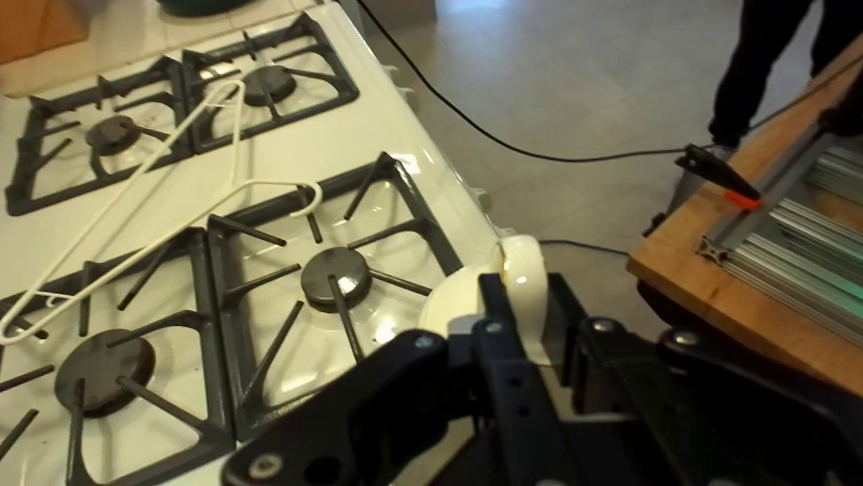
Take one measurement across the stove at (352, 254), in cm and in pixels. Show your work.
Actual span ≈ 23.8 cm
Endpoints: (223, 331), (429, 209)
Span in pixels = √((429 − 223)² + (331 − 209)²) = 239 px
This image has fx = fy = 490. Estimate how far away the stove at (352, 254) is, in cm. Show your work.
Distance from the camera = focal length × actual span / span in pixels = 490 × 23.8 / 239 = 48.8 cm
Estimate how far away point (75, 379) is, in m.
0.456
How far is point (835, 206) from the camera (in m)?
0.592
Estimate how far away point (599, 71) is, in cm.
236.8
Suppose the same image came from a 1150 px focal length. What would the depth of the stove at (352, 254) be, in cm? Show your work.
Distance from the camera = focal length × actual span / span in pixels = 1150 × 23.8 / 239 = 114.5 cm
